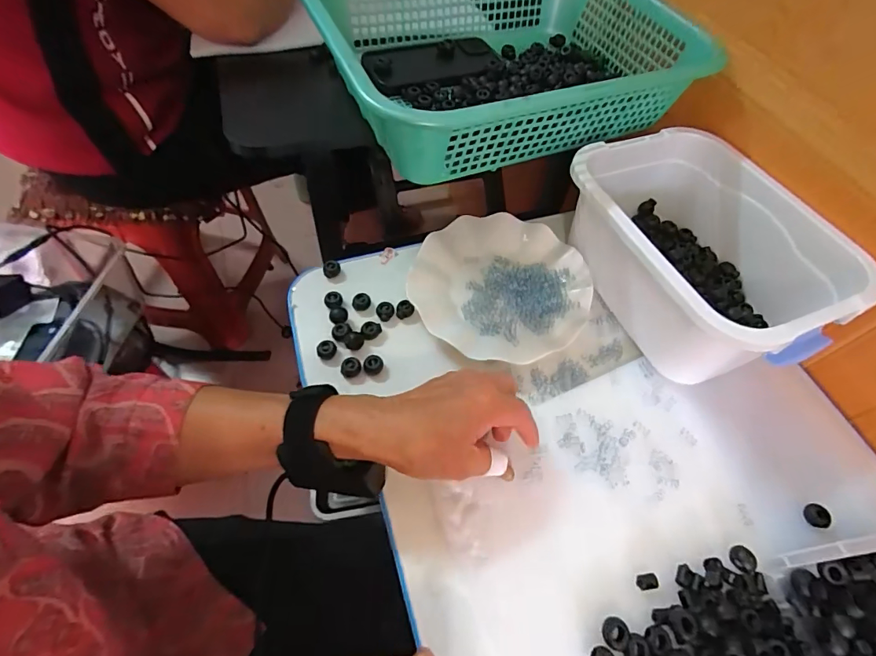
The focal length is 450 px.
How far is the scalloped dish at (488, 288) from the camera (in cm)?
47.4
